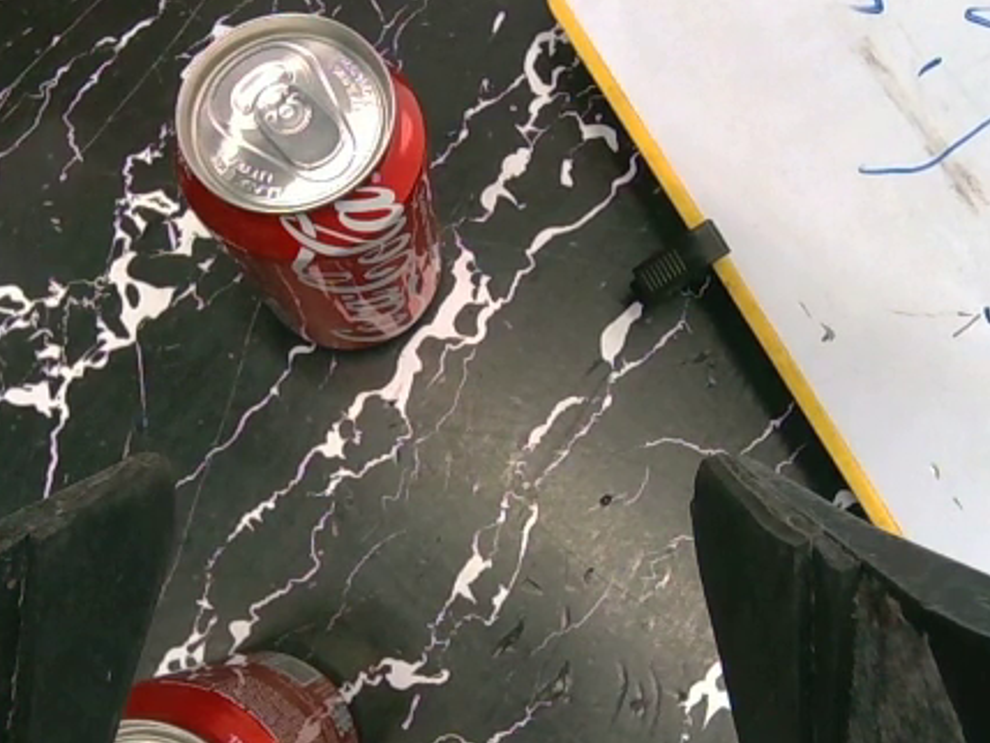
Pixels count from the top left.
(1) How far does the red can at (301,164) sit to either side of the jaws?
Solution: 34 mm to the left
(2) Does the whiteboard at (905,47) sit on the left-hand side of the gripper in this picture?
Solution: nope
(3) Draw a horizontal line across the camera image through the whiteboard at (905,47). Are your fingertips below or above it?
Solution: below
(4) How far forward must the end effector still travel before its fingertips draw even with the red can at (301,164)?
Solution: 95 mm
